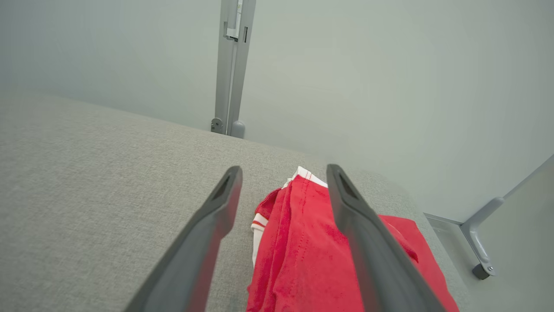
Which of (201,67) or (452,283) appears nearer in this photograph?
(452,283)

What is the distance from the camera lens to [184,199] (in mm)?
251

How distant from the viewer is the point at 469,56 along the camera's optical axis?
0.50 meters

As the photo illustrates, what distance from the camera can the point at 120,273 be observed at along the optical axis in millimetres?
177

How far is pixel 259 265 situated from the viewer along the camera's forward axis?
0.16m

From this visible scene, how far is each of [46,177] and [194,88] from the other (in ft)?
1.48

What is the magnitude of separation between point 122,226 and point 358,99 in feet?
1.94

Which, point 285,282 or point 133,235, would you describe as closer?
point 285,282

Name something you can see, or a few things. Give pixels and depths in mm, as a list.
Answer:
- red cloth (302,259): 153 mm

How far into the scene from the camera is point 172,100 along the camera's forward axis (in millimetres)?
645

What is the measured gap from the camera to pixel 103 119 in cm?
33.9

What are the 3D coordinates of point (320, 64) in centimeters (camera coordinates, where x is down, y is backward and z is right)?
(-23.8, -55.4, 11.5)

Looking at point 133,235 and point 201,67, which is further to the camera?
point 201,67

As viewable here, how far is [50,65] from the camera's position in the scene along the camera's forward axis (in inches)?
23.83

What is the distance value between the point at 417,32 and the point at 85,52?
0.88 meters

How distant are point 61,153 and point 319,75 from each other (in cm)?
54.0

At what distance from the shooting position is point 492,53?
19.16 inches

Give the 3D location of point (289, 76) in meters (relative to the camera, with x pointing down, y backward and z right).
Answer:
(-0.217, -0.580, 0.034)
